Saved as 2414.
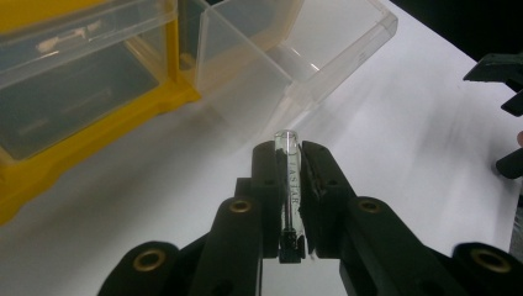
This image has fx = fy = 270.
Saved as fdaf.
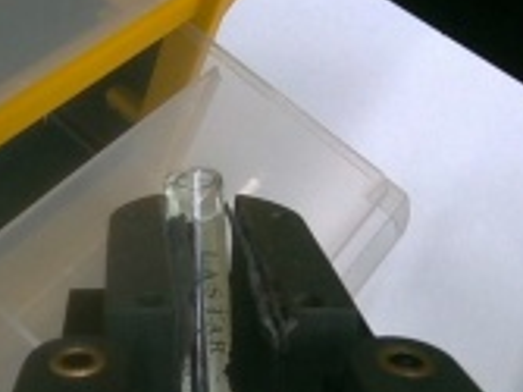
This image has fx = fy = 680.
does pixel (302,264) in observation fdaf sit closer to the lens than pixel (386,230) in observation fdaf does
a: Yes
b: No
a: Yes
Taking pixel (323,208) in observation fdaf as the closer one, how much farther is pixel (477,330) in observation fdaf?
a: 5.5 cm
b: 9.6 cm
b: 9.6 cm
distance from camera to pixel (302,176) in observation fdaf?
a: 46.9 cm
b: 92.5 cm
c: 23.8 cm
c: 23.8 cm
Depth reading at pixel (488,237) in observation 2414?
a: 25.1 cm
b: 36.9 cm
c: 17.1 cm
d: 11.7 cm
a: 25.1 cm
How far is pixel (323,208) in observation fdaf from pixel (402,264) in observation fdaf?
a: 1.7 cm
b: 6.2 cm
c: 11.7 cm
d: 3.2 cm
c: 11.7 cm
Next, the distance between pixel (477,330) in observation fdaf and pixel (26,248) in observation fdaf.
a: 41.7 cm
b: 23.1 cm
b: 23.1 cm
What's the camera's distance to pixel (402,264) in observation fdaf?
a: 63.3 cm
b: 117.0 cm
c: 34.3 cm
c: 34.3 cm
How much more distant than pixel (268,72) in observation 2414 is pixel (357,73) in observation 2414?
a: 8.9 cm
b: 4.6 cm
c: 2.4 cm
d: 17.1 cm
d: 17.1 cm
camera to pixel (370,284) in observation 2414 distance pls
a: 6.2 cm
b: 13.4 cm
a: 6.2 cm
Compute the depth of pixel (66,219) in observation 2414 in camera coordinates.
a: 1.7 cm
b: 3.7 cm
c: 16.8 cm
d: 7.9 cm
c: 16.8 cm
